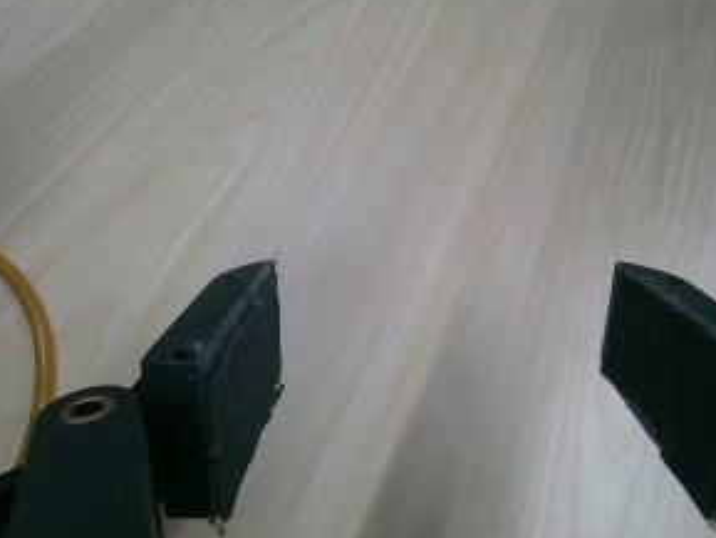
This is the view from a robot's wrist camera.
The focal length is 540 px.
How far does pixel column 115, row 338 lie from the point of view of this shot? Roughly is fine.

18 cm.

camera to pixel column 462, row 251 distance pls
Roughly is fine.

19 cm.

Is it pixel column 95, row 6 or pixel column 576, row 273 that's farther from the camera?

Pixel column 95, row 6.

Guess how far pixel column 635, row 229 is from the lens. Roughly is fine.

20 cm.

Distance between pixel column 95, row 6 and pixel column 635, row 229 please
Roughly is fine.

28 cm.

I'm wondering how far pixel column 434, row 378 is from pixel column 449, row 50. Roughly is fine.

16 cm.

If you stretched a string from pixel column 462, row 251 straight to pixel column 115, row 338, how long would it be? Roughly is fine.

12 cm.

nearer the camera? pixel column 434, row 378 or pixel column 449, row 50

Pixel column 434, row 378.

